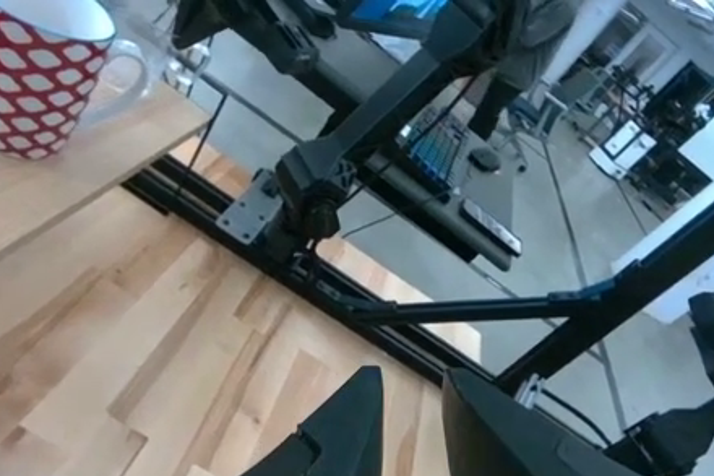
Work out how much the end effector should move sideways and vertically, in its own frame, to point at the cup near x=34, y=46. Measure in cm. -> Left: 21.1 centimeters, up: 9.1 centimeters.
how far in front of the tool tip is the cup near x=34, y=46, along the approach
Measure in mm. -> 249 millimeters.
